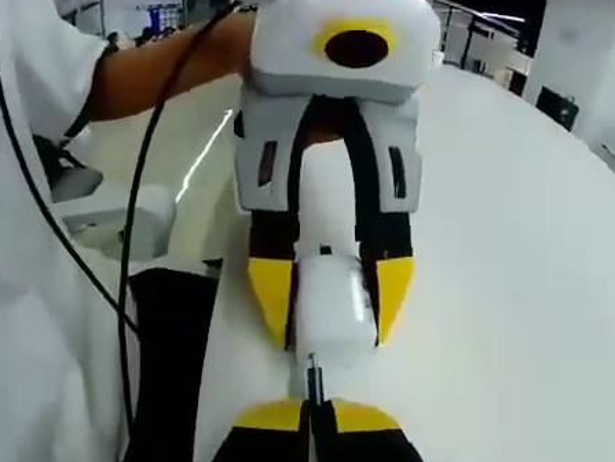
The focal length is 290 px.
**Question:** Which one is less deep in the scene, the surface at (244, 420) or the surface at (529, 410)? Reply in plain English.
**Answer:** Looking at the surface at (244, 420) and the surface at (529, 410), what sits nearer the lens is the surface at (244, 420).

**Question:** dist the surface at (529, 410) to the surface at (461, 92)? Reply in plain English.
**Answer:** A string stretched from the surface at (529, 410) to the surface at (461, 92) would measure 36.6 inches.

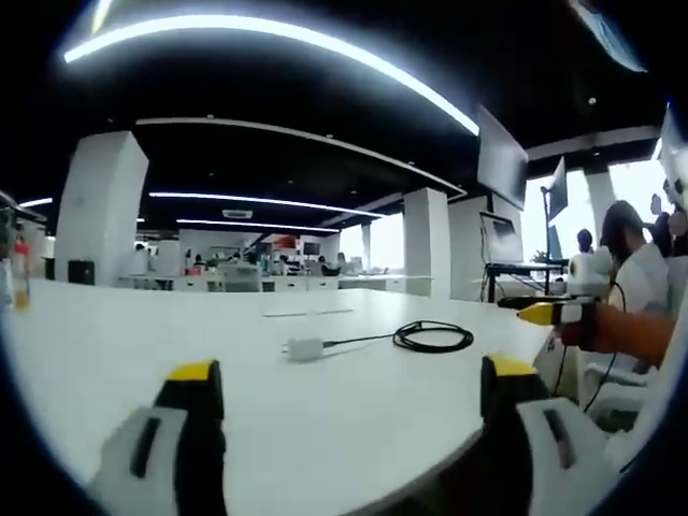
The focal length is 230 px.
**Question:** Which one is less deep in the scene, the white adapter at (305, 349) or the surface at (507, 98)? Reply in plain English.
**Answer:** Looking at the white adapter at (305, 349) and the surface at (507, 98), what sits nearer the lens is the white adapter at (305, 349).

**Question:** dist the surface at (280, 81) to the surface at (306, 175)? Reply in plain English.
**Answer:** A string stretched from the surface at (280, 81) to the surface at (306, 175) would measure 95.4 inches.

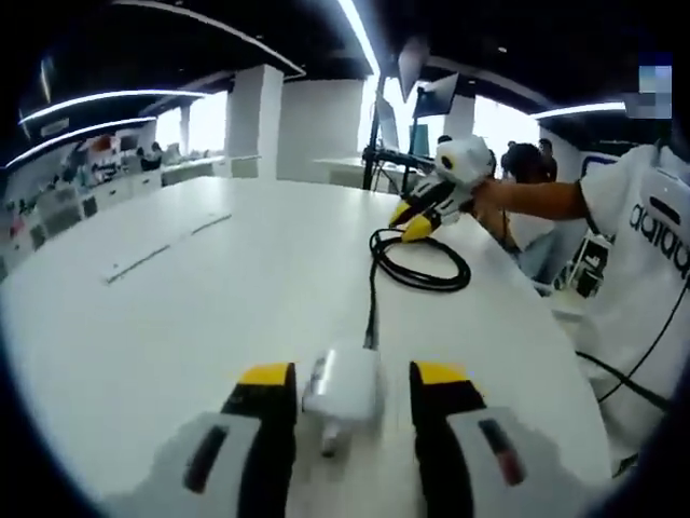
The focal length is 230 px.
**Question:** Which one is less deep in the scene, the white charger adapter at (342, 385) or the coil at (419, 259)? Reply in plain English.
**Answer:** Looking at the white charger adapter at (342, 385) and the coil at (419, 259), what sits nearer the lens is the white charger adapter.

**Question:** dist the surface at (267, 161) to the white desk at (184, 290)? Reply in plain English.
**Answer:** A string stretched from the surface at (267, 161) to the white desk at (184, 290) would measure 175.9 inches.

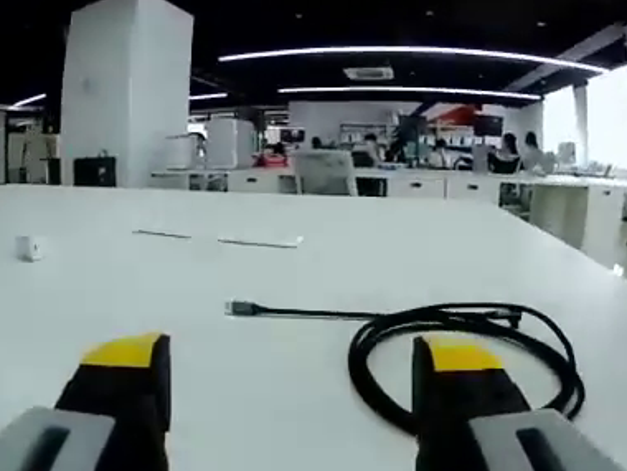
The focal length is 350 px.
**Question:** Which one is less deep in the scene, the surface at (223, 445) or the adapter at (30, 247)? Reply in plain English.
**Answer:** Looking at the surface at (223, 445) and the adapter at (30, 247), what sits nearer the lens is the surface at (223, 445).

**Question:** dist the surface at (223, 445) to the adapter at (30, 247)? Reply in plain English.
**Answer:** A string stretched from the surface at (223, 445) to the adapter at (30, 247) would measure 15.8 inches.

